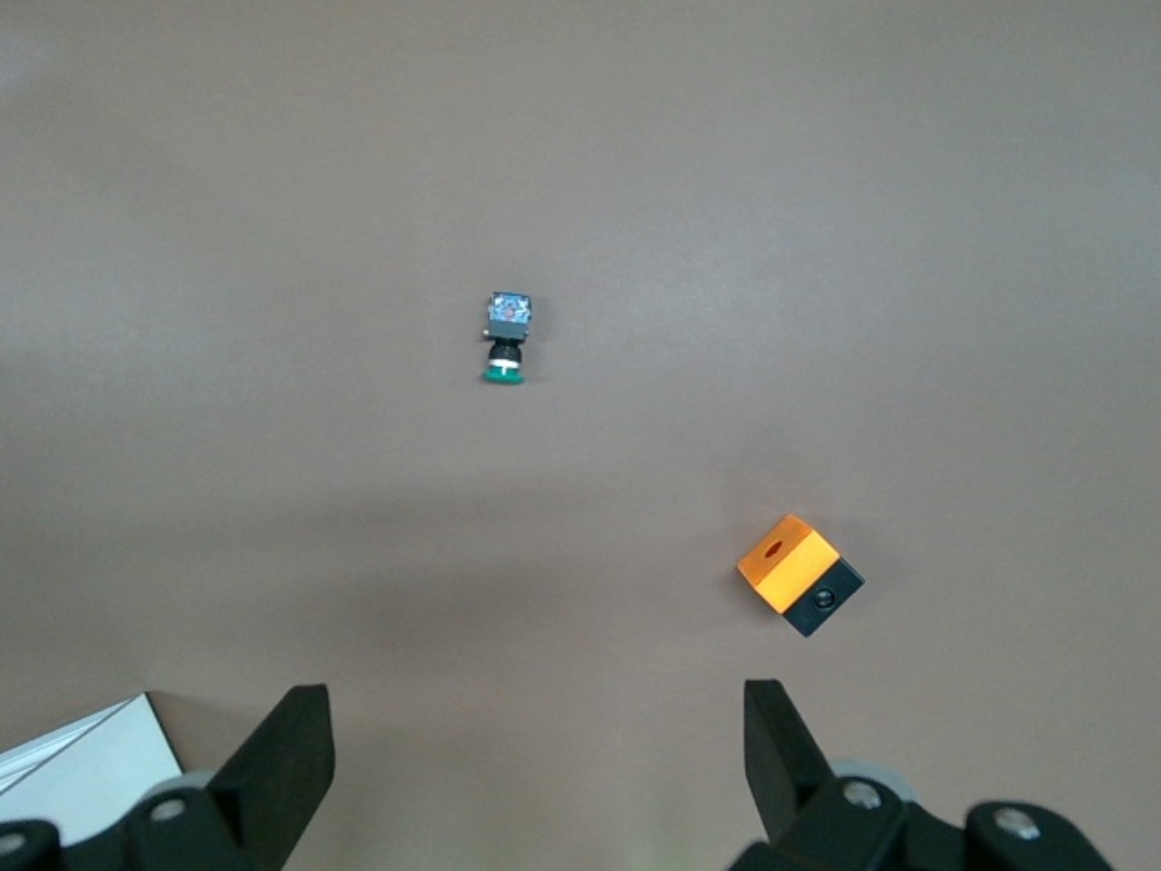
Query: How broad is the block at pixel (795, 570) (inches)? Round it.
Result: 3 in
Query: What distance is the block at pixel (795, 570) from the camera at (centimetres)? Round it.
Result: 59 cm
